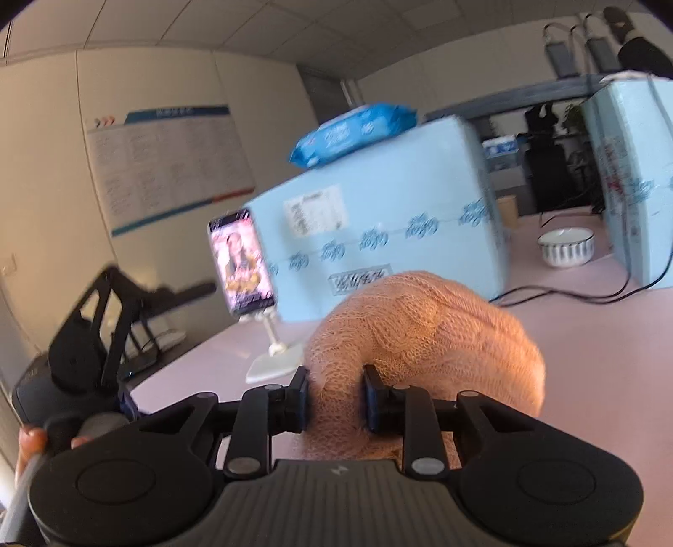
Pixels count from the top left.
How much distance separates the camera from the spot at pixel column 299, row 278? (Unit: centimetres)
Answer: The depth is 62 centimetres.
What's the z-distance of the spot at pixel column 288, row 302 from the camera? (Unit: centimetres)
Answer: It's roughly 67 centimetres from the lens.
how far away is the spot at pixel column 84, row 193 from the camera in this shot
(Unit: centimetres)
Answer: Somewhere near 118 centimetres.
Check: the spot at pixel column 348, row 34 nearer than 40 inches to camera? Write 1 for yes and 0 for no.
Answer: 0
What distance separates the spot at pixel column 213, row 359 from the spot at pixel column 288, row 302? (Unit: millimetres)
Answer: About 208 millimetres apart.
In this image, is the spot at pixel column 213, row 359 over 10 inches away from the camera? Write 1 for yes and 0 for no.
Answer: 1
